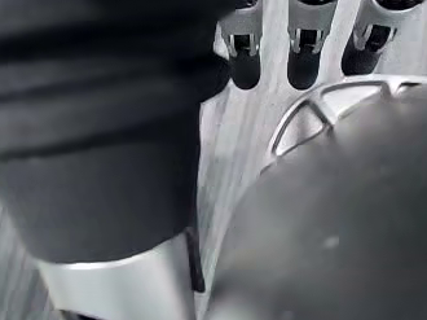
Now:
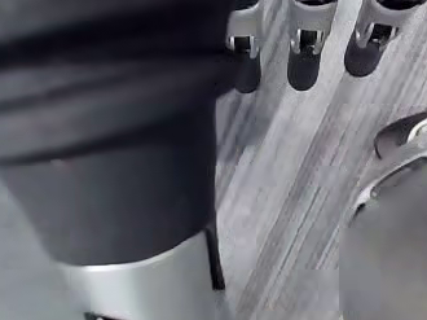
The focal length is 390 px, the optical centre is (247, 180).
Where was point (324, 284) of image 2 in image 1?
out of view
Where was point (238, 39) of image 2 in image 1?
on the gripper
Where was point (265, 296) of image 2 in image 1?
out of view
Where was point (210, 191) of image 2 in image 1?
on the gripper
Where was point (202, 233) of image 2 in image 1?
on the gripper
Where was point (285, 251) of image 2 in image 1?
out of view
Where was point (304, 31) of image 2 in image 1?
on the gripper
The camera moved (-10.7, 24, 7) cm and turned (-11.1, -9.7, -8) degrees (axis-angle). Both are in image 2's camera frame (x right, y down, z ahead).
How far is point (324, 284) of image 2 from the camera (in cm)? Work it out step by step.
In image 1: out of view, so can't triangulate
Depth ≈ 59.5 cm
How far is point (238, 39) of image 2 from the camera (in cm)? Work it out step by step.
In image 1: it moves with the camera, so can't triangulate
Depth ≈ 14.2 cm
